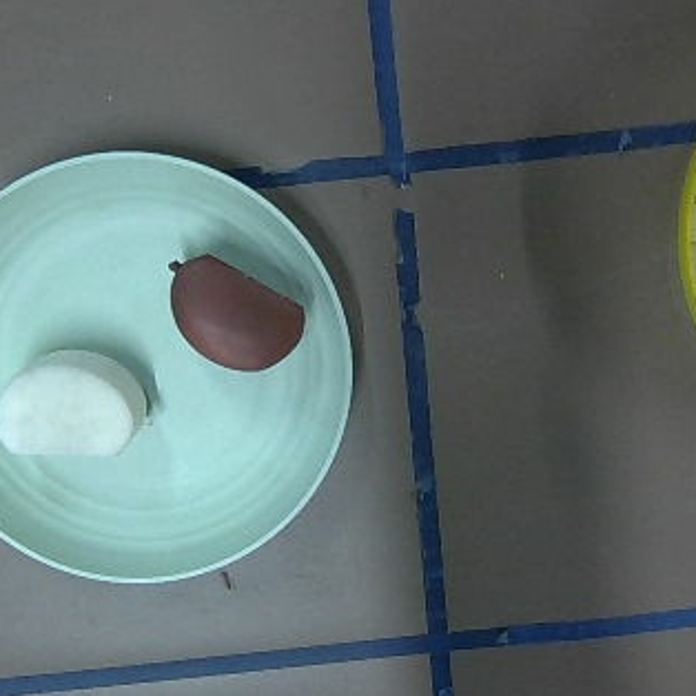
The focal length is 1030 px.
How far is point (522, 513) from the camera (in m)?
0.51
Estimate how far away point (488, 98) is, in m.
0.48
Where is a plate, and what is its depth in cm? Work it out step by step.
Location: (58, 267)
Edge pixels: (132, 154), (132, 581)
Span in the image = 581 - 154 = 427 px
True span ~ 20.1 cm
Depth = focal length * true span / span in the image = 1030 * 20.1 / 427 = 48.5 cm
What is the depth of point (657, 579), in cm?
51.9
